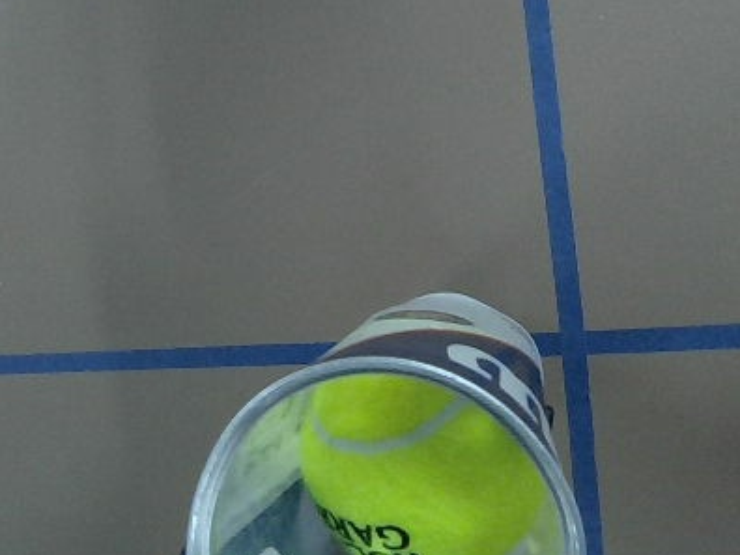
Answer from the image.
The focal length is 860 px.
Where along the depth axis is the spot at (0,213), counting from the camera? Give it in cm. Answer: 43.5 cm
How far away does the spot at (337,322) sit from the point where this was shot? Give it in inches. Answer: 15.7 in
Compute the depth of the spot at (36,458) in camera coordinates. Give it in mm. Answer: 439 mm
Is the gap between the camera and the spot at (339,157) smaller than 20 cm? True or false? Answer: False
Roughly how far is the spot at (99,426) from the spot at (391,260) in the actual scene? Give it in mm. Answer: 172 mm
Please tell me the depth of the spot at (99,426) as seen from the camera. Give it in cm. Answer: 43.0 cm
